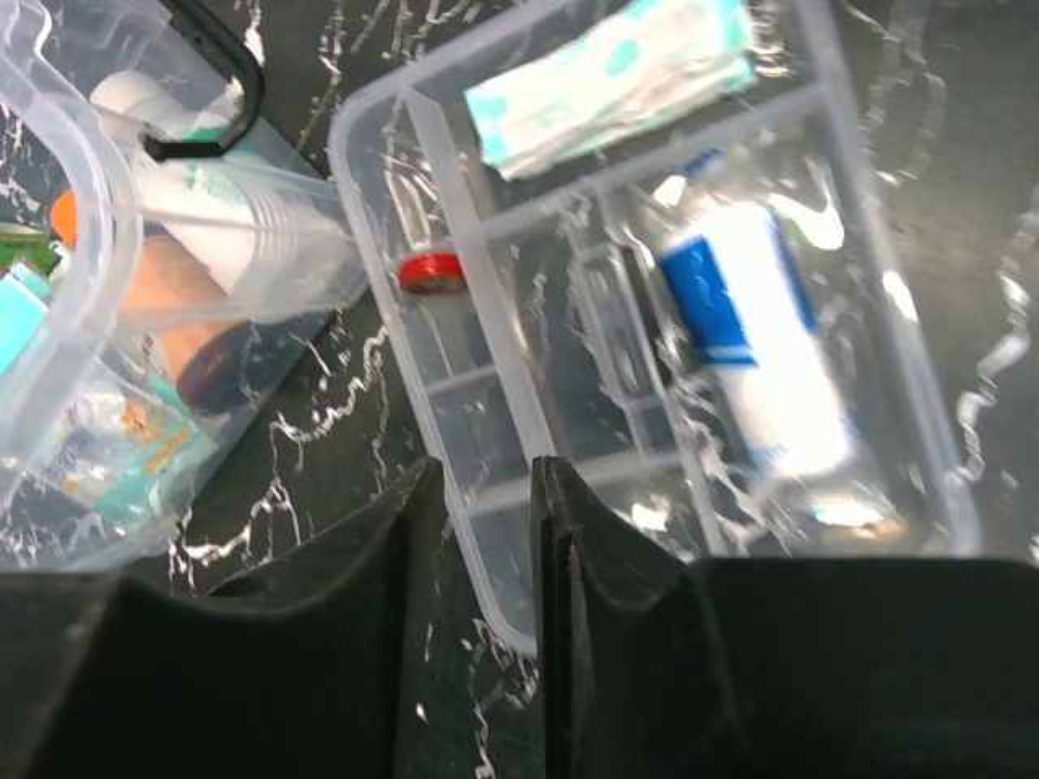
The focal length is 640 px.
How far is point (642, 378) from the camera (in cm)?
22.3
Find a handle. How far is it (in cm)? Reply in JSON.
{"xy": [224, 41], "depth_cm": 17.1}
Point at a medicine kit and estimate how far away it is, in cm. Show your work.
Position in the image: (625, 242)
Edge pixels: (405, 378), (891, 237)
Size in pixels = √((891 − 405)² + (378 − 237)²) = 506 px
Actual size ≈ 16.9 cm
Distance = focal length × actual size ÷ size in pixels = 640 × 16.9 ÷ 506 = 21.4 cm
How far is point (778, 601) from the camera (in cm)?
3.2
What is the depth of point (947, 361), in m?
0.194
